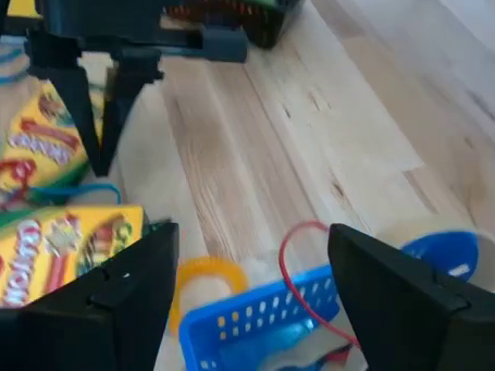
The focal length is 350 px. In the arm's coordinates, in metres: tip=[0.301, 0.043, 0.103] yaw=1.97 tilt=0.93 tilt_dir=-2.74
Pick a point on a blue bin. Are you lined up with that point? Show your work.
Blue bin: at (284, 312)
Where the gripper would land if lowered straight down: (243, 293)
Offset right in the picture ≈ 0.024 m
Offset up in the picture ≈ -0.002 m
Picture right, in the arm's axes = (cos(yaw), sin(yaw)) = (cos(1.97), sin(1.97)) = (-0.389, 0.921)
Picture up, in the arm's axes = (-sin(yaw), cos(yaw)) = (-0.921, -0.389)
Move = offset right × picture right + offset up × picture up = 0.024 × (-0.389, 0.921) + (-0.002) × (-0.921, -0.389) = (-0.007, 0.023) m
New position = tip + move = (0.301, 0.043) + (-0.007, 0.023) = (0.294, 0.066) m
Distance to move = √((-0.007)² + 0.023²) = 0.024 m
Lined up (within 0.02 m)? 0.024 ≥ 0.02, so no
